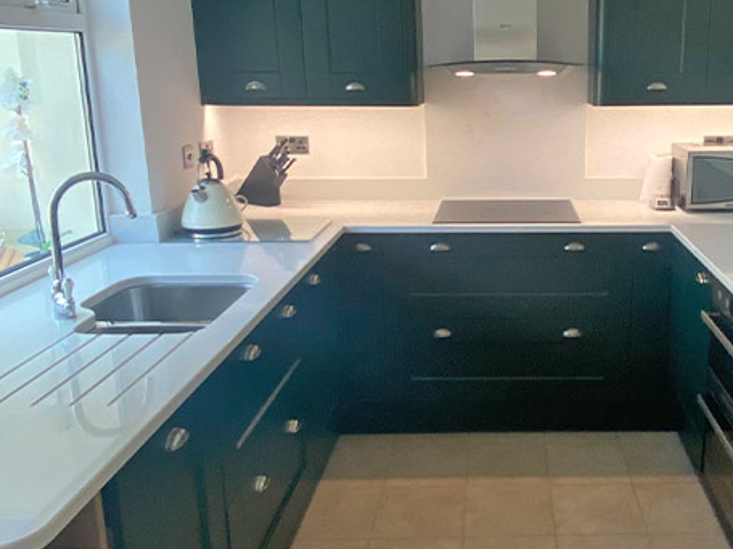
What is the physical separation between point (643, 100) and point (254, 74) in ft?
5.24

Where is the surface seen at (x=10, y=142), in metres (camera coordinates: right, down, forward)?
(-1.03, -0.39, 2.74)

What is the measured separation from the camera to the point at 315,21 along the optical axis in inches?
139

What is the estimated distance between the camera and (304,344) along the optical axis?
9.61 ft

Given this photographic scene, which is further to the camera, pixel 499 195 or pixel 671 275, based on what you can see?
pixel 499 195

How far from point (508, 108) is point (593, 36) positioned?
511 mm

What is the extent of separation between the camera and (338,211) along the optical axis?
3689mm

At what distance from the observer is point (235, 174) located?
402 centimetres

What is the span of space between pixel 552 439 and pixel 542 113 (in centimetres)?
145

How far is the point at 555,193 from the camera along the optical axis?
3.84m

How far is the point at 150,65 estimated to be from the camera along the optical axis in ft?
10.6

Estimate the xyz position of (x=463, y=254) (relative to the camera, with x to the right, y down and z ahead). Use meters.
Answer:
(0.38, -0.08, 3.32)

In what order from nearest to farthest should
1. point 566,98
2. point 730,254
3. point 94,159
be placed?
point 730,254
point 94,159
point 566,98

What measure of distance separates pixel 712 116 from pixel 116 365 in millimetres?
2813

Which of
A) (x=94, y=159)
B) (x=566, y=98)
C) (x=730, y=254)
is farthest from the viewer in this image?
(x=566, y=98)

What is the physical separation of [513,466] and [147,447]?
1868mm

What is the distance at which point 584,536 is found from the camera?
106 inches

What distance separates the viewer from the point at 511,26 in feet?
11.3

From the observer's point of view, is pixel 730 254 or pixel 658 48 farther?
pixel 658 48

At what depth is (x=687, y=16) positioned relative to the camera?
3.28 m

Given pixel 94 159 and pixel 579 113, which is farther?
pixel 579 113

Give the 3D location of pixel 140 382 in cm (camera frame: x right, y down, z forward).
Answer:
(-44, 22, 181)

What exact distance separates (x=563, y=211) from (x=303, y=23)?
1299 millimetres
